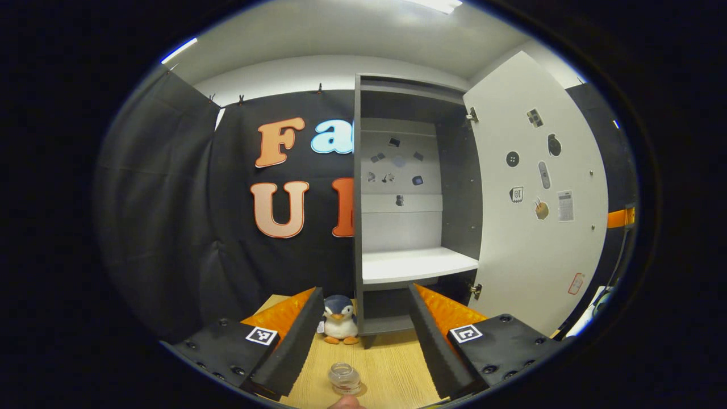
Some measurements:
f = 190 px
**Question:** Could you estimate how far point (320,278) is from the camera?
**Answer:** ~83.2 centimeters.

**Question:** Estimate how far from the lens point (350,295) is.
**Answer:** ~83.5 centimeters.

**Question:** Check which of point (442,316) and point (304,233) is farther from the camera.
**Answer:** Point (304,233).

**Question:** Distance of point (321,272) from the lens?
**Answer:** ~83.1 centimeters.

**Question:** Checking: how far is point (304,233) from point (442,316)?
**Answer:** ~81.5 centimeters.

